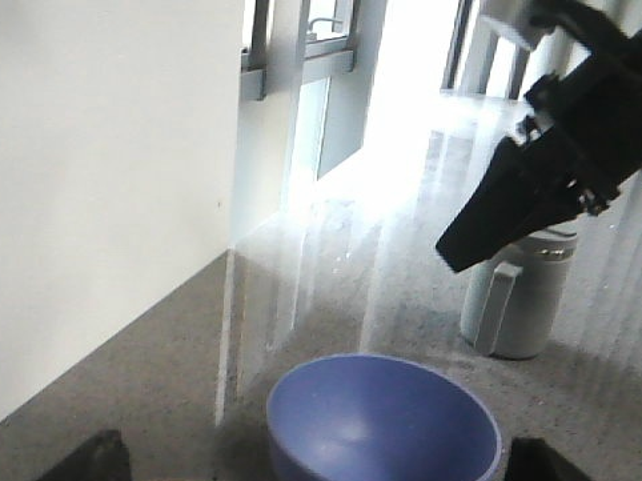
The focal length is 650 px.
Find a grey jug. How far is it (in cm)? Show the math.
Location: (518, 293)
Opposite edges: (474, 275), (558, 301)
Size in the image = sqrt((558 - 474)**2 + (301 - 275)**2) = 88 px
Physical size ~ 8.1 cm
Depth = focal length * physical size / size in the image = 650 * 8.1 / 88 = 59.8 cm
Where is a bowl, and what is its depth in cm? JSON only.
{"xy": [381, 433], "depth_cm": 46.8}
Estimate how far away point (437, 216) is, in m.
0.982
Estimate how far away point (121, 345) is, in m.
0.564
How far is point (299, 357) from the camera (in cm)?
58.4
